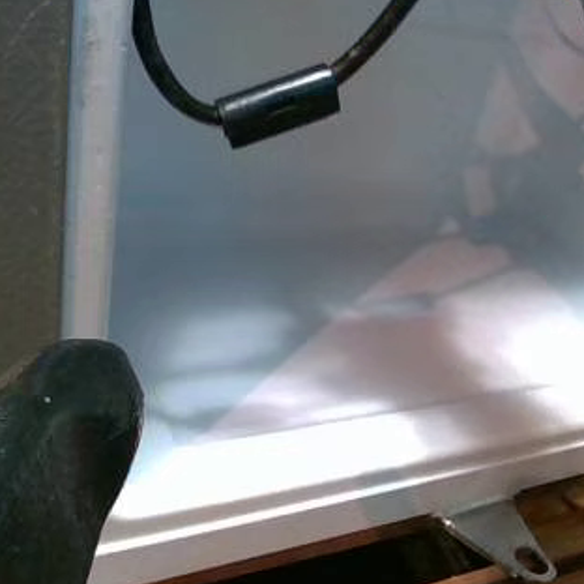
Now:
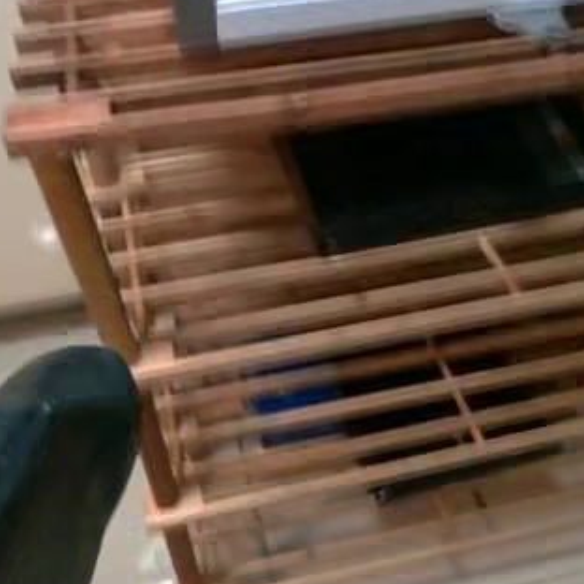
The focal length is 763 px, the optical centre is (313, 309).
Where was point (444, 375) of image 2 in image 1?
out of view
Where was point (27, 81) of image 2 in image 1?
out of view
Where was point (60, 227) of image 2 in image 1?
out of view
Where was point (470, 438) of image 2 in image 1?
out of view
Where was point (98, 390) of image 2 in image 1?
on the gripper
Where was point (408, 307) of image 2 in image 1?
out of view
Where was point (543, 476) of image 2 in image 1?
out of view
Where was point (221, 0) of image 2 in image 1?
hidden
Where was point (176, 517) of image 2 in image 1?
out of view
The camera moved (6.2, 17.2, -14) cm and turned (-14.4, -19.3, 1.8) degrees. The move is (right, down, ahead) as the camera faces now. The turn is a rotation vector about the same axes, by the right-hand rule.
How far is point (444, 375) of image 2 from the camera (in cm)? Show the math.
Same point in image 1: out of view, so can't triangulate
Depth ≈ 73.0 cm
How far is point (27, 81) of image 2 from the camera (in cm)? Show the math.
Same point in image 1: out of view, so can't triangulate
Depth ≈ 41.3 cm
